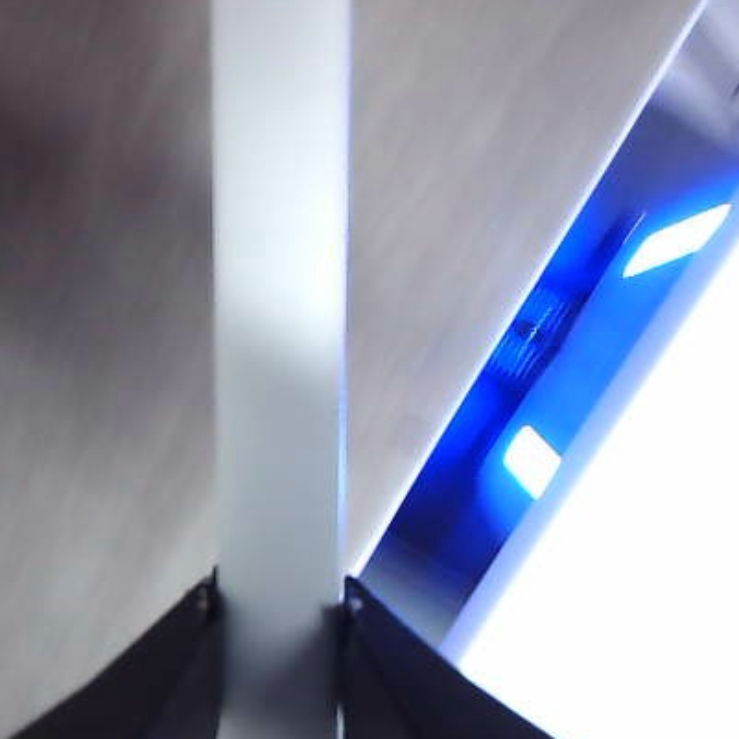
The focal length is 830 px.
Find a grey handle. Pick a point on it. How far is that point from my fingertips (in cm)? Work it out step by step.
Where the fingertips would meet: pixel (279, 605), depth ~ 13.3 cm
Grey handle: pixel (279, 362), depth ~ 10.8 cm
Ahead = object depth - fingertip depth = 10.8 - 13.3 = -2.5 cm
Right of the fingertips ~ 0.0 cm
Down from the fingertips ~ -3.6 cm
Total distance = sqrt(ahead**2 + right**2 + down**2) = sqrt((-2.5)**2 + 0.0**2 + (-3.6)**2) = 4.4 cm
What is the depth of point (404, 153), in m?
0.223
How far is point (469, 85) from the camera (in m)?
0.219
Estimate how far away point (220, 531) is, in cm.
11.3
